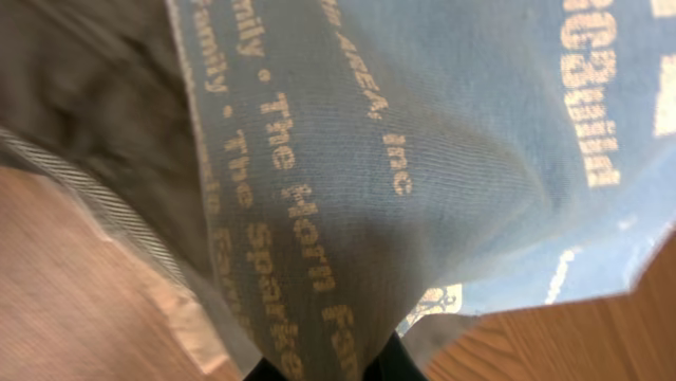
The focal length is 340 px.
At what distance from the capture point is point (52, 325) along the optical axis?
0.209 meters

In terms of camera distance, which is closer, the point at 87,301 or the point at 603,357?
the point at 87,301

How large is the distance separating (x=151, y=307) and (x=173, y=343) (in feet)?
0.101

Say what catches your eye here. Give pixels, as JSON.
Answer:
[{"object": "grey trousers", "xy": [85, 106]}]

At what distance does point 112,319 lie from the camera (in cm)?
21.5

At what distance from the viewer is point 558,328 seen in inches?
11.49

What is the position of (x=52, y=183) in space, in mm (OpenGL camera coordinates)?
(-158, 4, -187)

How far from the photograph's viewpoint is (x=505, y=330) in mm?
281

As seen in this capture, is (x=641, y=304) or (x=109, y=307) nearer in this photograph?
(x=109, y=307)

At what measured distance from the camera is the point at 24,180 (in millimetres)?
185

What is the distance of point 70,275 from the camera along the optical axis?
20.3 cm

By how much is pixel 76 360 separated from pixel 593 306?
395 mm

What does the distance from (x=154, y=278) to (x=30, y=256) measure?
70 mm

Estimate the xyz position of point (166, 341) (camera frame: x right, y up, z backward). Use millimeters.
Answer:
(-115, -100, -226)

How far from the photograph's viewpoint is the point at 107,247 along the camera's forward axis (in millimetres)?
203

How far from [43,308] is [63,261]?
3.4 cm

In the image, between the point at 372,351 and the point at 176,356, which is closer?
the point at 372,351

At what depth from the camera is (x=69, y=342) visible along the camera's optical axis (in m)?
0.214
